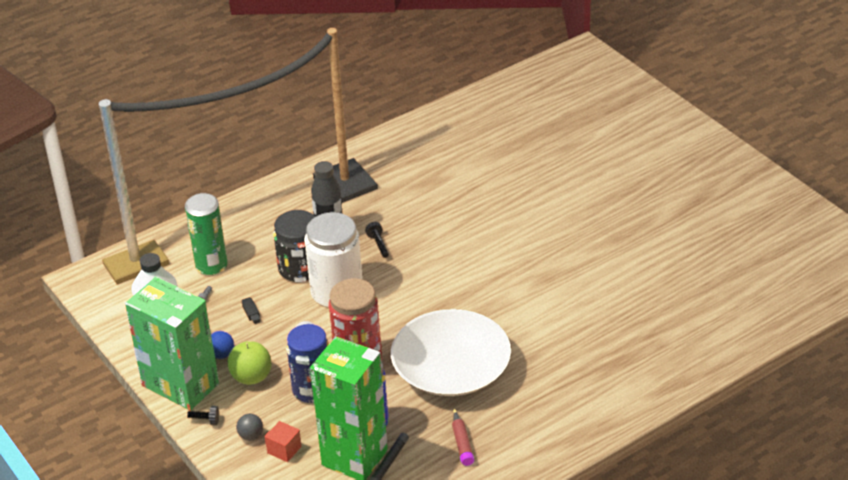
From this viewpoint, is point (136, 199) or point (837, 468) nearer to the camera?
point (837, 468)

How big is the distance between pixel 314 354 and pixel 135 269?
17.09 inches

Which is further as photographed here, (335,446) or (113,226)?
(113,226)

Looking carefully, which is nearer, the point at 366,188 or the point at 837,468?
the point at 366,188

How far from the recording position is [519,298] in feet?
9.056

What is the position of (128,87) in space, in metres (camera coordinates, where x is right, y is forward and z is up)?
(-0.731, 4.356, 0.377)

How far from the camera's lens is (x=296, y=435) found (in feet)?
8.253

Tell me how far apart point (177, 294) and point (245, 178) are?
1540 mm

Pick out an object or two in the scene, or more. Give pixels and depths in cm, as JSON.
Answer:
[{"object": "jar", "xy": [331, 253], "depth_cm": 268.2}, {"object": "marker", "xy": [462, 440], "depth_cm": 251.3}]

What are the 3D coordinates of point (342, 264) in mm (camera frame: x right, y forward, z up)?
(-125, 2699, -38)

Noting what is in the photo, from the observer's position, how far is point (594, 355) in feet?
8.722

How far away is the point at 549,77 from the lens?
10.507 ft

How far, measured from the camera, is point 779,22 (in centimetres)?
445.8

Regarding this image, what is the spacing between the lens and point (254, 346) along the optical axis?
8.587 ft

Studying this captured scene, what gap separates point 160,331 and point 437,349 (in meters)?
0.428

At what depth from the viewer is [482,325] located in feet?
8.774

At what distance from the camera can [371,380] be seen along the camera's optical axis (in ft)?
7.877

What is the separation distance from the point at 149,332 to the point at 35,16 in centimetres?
228.0
